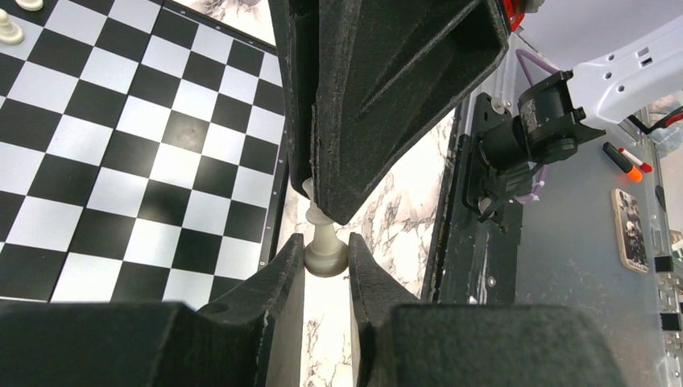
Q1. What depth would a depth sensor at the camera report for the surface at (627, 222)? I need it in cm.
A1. About 64.9 cm.

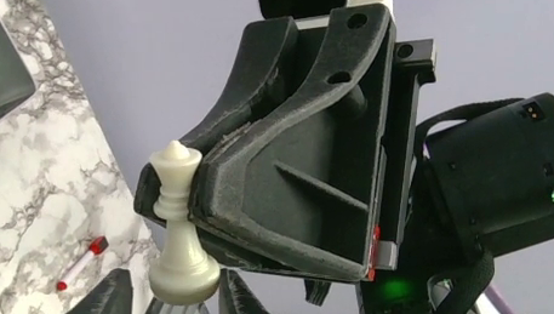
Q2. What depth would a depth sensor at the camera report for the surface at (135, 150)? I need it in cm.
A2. About 72.1 cm.

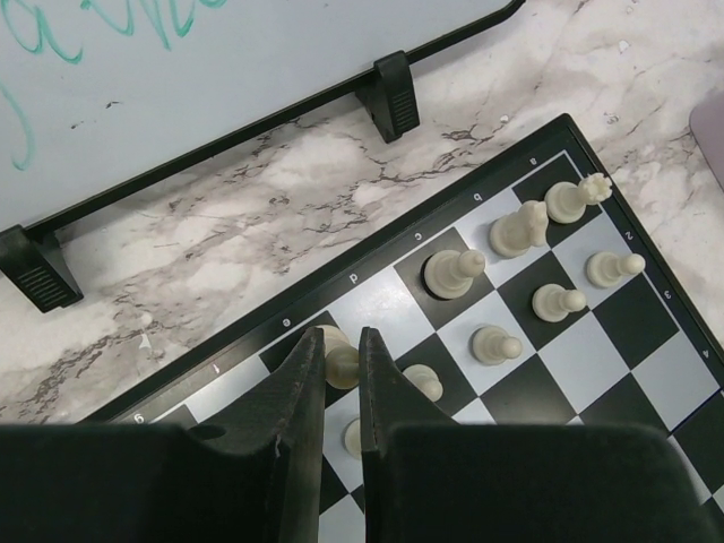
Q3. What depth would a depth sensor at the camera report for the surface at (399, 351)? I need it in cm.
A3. About 19.5 cm.

